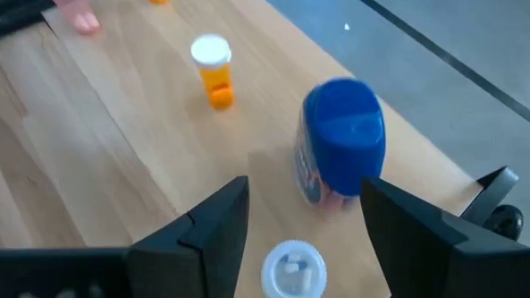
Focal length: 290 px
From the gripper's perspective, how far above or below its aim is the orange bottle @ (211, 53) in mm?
Up 40 millimeters.
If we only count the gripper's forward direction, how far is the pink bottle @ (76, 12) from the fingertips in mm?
About 192 millimeters.
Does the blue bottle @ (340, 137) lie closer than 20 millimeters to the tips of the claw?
No.
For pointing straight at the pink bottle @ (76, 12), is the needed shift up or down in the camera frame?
Up.
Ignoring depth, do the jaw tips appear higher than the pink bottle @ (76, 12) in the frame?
No.
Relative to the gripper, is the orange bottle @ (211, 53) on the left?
Yes.
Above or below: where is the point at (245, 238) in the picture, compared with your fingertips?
Below.
